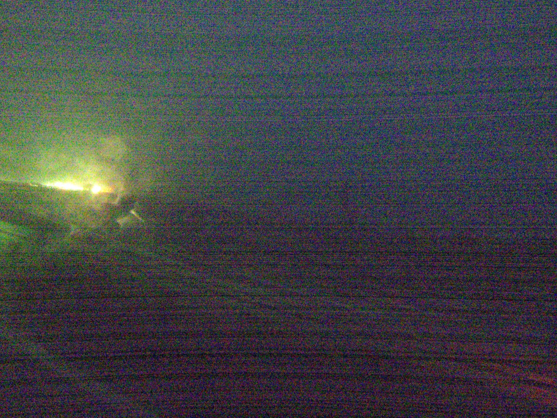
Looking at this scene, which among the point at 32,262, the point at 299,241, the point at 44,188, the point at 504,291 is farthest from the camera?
the point at 44,188

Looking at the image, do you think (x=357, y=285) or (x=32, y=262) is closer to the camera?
(x=32, y=262)

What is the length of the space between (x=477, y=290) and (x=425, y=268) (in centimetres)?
876

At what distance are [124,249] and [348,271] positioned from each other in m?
14.7

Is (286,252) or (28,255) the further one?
(286,252)

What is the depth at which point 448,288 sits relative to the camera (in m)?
18.3

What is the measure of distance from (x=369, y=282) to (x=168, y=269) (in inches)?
368

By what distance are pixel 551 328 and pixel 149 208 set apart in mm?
13596

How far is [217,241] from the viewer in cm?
2184

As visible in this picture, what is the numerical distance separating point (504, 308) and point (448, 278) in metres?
9.47

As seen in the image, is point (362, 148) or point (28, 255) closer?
point (362, 148)

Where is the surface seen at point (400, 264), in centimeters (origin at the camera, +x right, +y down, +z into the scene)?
(976, 436, 2821)

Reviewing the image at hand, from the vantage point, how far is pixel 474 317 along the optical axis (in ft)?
35.4

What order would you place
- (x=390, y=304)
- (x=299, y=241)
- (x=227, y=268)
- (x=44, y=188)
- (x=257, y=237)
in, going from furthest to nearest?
(x=44, y=188) → (x=299, y=241) → (x=257, y=237) → (x=227, y=268) → (x=390, y=304)

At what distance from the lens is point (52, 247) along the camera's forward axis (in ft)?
17.6

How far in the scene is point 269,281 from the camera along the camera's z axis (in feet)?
37.4

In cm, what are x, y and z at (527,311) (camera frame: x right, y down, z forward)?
(1070, 425, 1535)

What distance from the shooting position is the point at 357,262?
24.4m

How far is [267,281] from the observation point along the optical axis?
11.4m

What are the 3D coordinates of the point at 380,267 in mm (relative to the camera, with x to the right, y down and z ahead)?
(7122, 3939, 24393)

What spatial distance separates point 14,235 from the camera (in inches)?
235

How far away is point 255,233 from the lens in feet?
125

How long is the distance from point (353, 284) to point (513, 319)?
564cm
